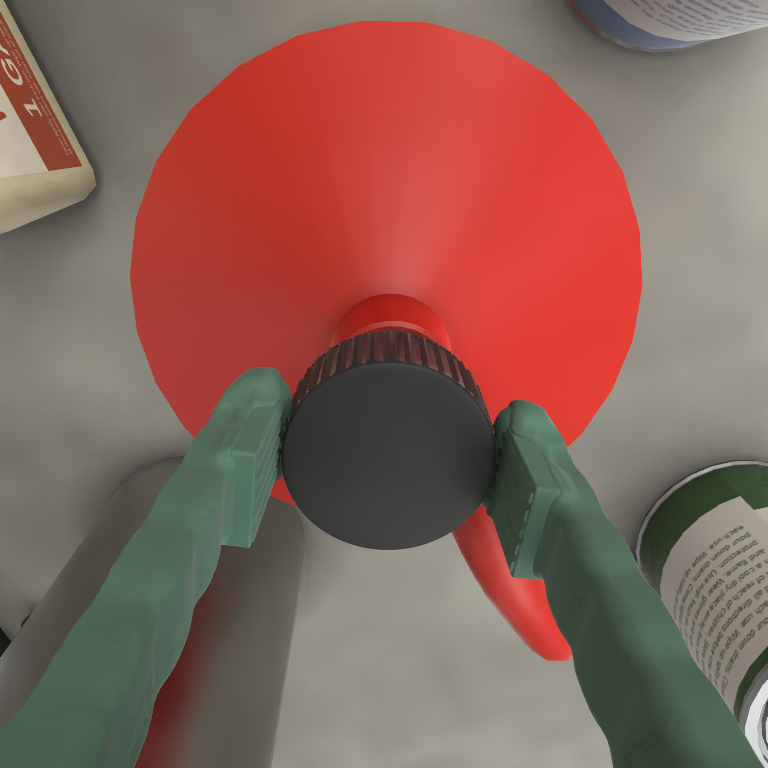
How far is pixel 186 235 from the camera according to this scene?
0.270 metres

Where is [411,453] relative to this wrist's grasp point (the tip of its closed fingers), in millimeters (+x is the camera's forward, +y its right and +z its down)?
(-13, 6, 2)

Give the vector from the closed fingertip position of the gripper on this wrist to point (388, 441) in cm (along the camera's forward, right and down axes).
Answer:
(-1.4, 0.0, -0.1)

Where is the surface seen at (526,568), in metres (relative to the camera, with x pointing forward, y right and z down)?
(0.147, 0.033, 0.043)

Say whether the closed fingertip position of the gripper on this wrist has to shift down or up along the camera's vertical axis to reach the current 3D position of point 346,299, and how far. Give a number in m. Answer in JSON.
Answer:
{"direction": "up", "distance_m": 0.047}

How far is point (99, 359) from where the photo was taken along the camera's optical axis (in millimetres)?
517

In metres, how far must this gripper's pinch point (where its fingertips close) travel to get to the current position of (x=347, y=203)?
0.109

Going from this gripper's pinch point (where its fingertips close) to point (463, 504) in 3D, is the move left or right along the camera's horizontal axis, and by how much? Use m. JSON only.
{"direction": "right", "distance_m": 0.020}

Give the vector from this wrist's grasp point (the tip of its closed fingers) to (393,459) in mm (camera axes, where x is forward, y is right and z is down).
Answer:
(-12, 1, 4)

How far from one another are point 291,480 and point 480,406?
0.053 metres

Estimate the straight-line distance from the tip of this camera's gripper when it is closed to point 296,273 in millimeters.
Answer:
98

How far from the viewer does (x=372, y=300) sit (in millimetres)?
230

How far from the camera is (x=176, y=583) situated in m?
0.102

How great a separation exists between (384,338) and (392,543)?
0.056 metres

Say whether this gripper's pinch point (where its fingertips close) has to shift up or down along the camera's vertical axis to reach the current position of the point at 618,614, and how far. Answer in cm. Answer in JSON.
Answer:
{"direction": "down", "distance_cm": 2.3}

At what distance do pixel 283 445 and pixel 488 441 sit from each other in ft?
0.172

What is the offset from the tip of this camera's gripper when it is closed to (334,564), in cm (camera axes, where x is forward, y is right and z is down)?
(42.0, -4.8, 15.4)

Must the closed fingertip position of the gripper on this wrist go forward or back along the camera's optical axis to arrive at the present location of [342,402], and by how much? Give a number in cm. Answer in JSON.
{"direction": "back", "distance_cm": 1.8}

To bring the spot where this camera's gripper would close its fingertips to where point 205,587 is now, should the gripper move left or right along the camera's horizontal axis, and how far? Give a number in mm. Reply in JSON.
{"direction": "left", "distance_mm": 36}

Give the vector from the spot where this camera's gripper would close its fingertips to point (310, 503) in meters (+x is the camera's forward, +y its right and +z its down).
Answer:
(-0.007, -0.021, 0.016)
